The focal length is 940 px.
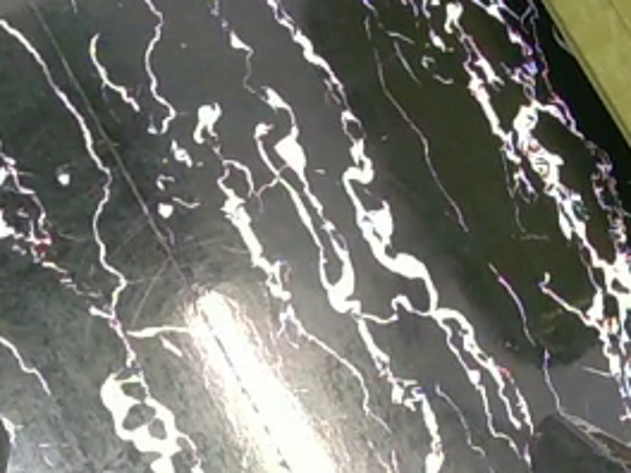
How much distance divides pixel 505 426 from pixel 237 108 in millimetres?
224

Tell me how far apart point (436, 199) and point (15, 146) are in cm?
23.2

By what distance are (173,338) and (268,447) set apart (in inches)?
2.70

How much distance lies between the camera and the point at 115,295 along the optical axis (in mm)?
410

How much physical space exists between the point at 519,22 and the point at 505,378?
0.754ft

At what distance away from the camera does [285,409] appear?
44.0cm

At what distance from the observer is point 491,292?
529 millimetres

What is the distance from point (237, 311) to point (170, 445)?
72 mm

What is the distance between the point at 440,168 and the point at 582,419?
0.167 m

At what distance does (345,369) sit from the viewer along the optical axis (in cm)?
46.4

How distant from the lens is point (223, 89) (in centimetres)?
47.0

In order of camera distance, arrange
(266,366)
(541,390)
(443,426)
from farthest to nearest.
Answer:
(541,390), (443,426), (266,366)

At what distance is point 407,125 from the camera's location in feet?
1.735

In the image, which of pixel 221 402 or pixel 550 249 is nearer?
pixel 221 402

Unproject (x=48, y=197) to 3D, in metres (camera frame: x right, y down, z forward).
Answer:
(-0.117, -0.017, 0.407)

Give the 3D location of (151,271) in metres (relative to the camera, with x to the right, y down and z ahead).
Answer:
(-0.075, 0.016, 0.423)

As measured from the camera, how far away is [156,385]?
0.409 metres

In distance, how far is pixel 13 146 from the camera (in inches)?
15.92

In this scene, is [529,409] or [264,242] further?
[529,409]

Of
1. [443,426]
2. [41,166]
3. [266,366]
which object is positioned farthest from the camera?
[443,426]

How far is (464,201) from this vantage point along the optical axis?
537 mm

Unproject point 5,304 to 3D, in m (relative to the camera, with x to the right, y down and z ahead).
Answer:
(-0.129, 0.029, 0.383)
